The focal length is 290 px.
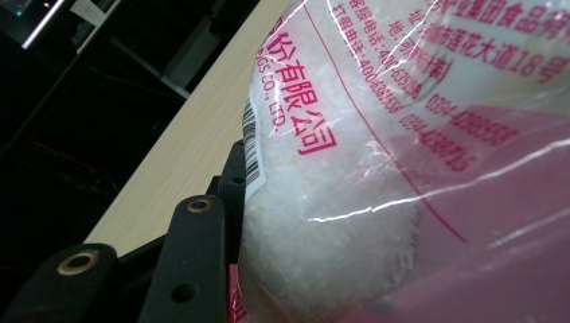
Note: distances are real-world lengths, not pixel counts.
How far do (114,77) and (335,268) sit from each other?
1.768m

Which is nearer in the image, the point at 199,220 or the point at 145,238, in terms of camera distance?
the point at 199,220

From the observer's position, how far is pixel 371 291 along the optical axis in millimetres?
62

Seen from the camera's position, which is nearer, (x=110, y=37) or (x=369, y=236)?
(x=369, y=236)

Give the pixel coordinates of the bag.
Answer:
(377, 168)

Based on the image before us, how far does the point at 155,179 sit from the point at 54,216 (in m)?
1.357

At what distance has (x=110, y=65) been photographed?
1.494 metres

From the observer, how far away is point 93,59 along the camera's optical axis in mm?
1053

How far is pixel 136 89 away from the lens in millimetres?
1573

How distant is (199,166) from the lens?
35.4cm

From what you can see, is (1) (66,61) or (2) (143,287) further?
(1) (66,61)

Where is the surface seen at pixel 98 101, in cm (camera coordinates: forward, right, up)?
(147.0, -94.4, 30.5)

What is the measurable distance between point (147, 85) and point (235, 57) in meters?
1.361

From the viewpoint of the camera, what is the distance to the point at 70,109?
139.9cm

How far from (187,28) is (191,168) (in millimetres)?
1682

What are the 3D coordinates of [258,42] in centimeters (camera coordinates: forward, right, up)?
(41.8, -3.7, 17.1)

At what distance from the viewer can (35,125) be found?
1.005m

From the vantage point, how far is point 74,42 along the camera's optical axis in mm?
1334
